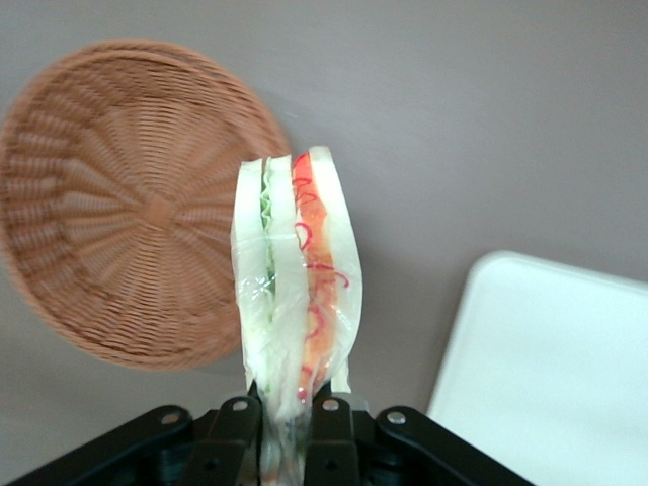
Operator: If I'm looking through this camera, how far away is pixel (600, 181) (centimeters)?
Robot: Somewhere near 36.6 centimeters.
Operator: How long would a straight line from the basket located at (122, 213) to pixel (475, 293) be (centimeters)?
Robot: About 36.1 centimeters, straight-line.
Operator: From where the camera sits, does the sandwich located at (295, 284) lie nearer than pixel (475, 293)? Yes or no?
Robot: Yes
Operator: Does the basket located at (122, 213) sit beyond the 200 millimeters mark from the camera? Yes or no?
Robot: Yes
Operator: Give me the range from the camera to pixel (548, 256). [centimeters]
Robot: Its depth is about 38.0 centimeters.
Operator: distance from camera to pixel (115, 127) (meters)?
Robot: Approximately 0.378 meters.
